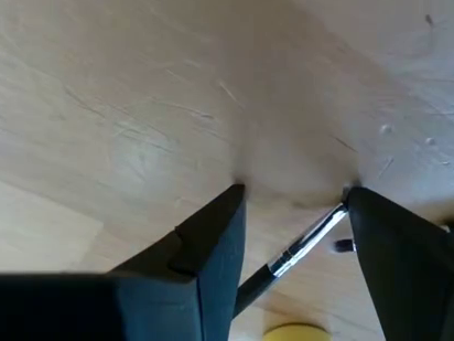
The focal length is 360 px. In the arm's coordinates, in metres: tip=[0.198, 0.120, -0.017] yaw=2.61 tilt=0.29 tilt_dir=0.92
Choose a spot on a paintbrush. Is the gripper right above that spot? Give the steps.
Paintbrush: at (293, 251)
Where the gripper would land: (304, 200)
Offset right in the picture ~ -0.002 m
Offset up in the picture ~ -0.022 m
Picture right, in the arm's axes = (cos(yaw), sin(yaw)) = (cos(2.61), sin(2.61)) = (-0.862, 0.507)
Picture up, in the arm's axes = (-sin(yaw), cos(yaw)) = (-0.507, -0.862)
Move = offset right * picture right + offset up * picture up = -0.002 * (-0.862, 0.507) + (-0.022) * (-0.507, -0.862) = (0.013, 0.018) m
Goal = tip + move = (0.198, 0.120) + (0.013, 0.018) = (0.211, 0.138) m
Distance to move = sqrt(0.013**2 + 0.018**2) = 0.022 m
Lined up (within 0.02 m)? 0.022 >= 0.02, so no
